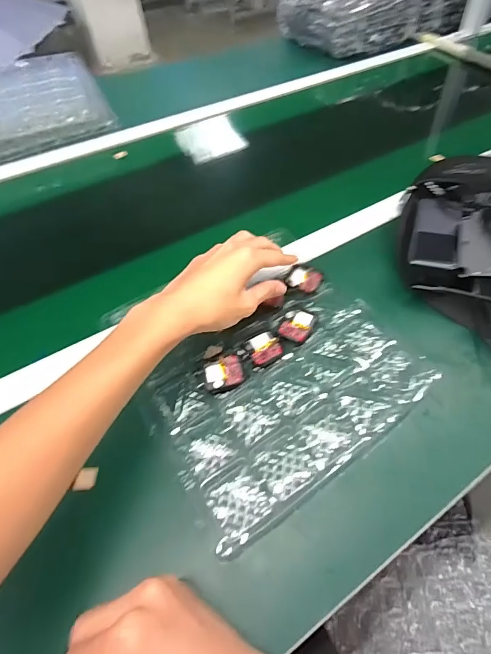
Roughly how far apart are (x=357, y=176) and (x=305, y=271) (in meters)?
0.260

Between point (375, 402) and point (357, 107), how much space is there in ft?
4.116

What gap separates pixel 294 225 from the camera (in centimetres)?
62.9

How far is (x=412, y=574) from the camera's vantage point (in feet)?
2.898

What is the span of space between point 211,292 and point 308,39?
92.3 cm

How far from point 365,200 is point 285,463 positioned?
436 millimetres

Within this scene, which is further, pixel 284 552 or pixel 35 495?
pixel 284 552

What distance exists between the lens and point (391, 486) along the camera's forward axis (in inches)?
14.19

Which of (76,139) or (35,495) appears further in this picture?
(76,139)

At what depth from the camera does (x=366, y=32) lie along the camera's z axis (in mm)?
850

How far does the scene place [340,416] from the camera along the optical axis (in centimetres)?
38.7

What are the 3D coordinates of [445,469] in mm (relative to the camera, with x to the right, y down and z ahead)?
(186, 129, 362)

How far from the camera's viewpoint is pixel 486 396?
0.381 meters

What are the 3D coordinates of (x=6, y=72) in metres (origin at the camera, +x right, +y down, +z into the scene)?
(-0.492, -0.528, 0.774)

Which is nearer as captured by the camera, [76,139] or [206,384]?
[206,384]

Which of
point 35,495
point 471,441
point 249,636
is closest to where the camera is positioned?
point 35,495

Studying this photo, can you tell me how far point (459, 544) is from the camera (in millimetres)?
898

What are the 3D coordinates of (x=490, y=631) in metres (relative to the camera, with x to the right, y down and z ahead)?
(0.496, 0.604, 0.822)

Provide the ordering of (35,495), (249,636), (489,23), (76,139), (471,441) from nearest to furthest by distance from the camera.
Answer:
1. (35,495)
2. (249,636)
3. (471,441)
4. (76,139)
5. (489,23)

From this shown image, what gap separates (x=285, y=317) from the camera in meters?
0.444

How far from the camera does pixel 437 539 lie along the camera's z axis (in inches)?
35.69

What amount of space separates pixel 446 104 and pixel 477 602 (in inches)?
52.12

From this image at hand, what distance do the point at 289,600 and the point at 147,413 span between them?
19.6 cm
